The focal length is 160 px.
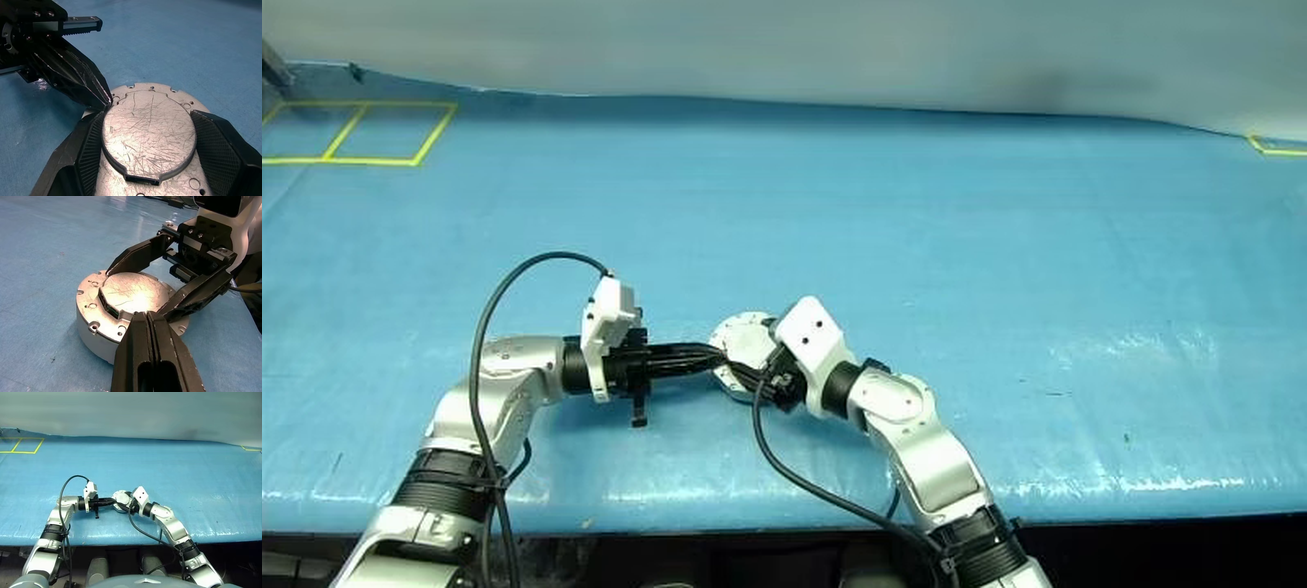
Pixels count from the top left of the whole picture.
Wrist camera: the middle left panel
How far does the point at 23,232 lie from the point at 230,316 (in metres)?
0.337

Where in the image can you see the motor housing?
(91, 336)

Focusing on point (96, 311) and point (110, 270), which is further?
point (110, 270)

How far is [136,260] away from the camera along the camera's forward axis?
0.152 m

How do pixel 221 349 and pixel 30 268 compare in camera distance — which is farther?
pixel 30 268

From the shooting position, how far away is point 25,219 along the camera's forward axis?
30.8cm

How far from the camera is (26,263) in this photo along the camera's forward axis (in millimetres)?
202

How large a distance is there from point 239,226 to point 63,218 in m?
0.345

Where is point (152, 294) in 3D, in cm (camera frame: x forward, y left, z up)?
(11.8, -1.6, 0.1)

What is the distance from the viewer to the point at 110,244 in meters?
0.297

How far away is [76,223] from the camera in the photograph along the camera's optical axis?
34.4cm

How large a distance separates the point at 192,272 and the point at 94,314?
0.100 meters

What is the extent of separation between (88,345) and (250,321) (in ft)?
0.657

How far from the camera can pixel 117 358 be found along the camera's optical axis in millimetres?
67

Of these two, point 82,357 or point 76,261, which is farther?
point 76,261

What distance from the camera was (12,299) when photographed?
15.4 cm

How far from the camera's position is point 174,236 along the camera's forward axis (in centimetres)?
15.2

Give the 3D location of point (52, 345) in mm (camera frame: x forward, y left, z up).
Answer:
(126, 61, -39)
